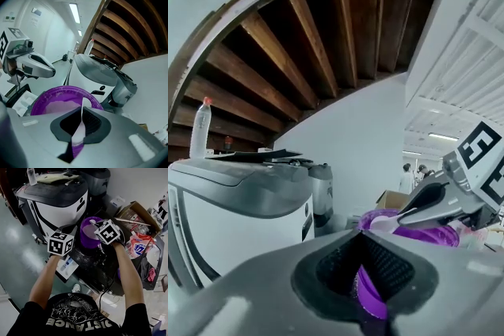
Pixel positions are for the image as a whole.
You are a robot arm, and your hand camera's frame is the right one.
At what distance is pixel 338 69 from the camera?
1.033 m

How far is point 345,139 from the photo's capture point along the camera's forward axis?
139.4 cm

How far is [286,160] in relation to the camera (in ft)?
1.462

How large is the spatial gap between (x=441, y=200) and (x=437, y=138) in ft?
13.297

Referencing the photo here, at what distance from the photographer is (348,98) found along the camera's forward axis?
135.1 cm

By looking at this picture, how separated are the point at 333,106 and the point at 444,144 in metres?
3.921

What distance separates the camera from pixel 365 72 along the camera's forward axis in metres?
1.153

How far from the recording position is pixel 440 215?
0.359 ft

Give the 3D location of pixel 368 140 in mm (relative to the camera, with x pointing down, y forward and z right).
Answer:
(-327, 1355, 381)

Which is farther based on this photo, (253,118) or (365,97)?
(365,97)

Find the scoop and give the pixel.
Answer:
(383, 223)

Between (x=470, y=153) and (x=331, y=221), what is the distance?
1.374m

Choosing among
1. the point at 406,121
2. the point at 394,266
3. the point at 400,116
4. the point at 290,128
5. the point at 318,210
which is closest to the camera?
the point at 394,266

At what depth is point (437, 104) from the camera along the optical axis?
5.305 ft

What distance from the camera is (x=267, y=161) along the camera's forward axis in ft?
1.362

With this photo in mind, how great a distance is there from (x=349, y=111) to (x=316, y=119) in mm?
403

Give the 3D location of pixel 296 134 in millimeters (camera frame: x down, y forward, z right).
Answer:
(-422, 1493, -511)

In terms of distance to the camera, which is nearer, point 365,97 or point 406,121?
point 365,97
